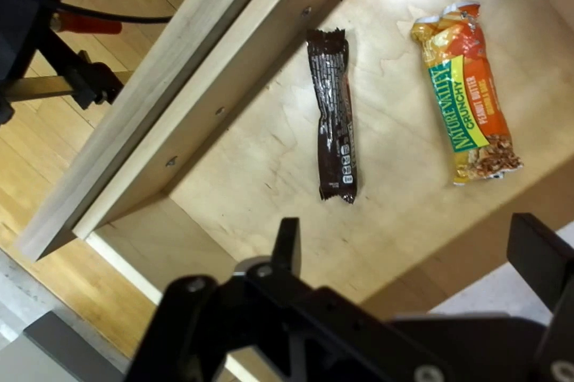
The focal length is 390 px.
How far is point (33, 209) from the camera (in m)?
1.37
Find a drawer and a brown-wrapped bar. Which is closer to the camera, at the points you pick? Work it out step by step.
Drawer: at (259, 164), depth ≈ 35.0 cm
Brown-wrapped bar: at (336, 116), depth ≈ 28.8 cm
Comparison: 28.8 < 35.0
Answer: brown-wrapped bar
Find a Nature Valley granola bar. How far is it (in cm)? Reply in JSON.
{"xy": [469, 101], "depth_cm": 27.2}
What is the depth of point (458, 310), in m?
0.21
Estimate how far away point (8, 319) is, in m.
1.59
